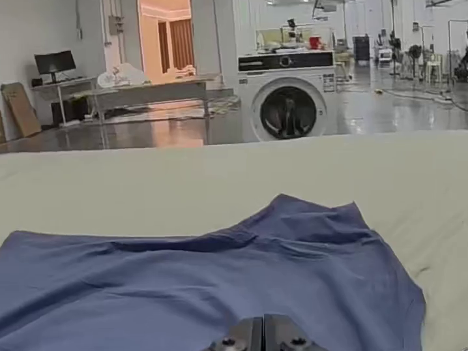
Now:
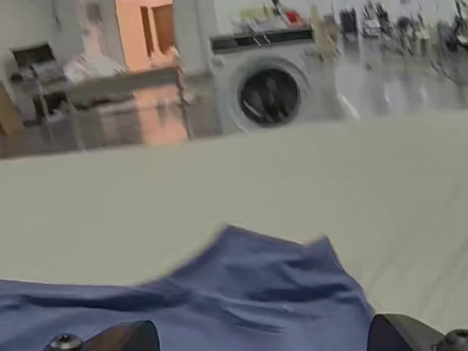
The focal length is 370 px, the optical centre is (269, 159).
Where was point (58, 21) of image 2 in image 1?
[80, 30]
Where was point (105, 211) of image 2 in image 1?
[166, 191]
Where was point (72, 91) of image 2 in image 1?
[95, 98]
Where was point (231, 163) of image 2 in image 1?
[267, 161]
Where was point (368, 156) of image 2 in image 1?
[381, 160]
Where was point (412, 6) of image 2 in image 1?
[424, 35]
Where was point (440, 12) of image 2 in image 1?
[452, 41]
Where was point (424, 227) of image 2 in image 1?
[424, 207]
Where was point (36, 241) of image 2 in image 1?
[108, 211]
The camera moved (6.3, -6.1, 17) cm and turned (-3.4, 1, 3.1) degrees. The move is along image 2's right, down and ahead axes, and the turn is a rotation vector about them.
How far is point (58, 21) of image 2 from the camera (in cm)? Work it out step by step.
In image 1: (80, 30)
Lens distortion: too large to triangulate
Estimated depth ≈ 594.8 cm
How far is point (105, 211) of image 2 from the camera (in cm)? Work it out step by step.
In image 1: (166, 191)
Lens distortion: too large to triangulate
Estimated depth ≈ 66.4 cm
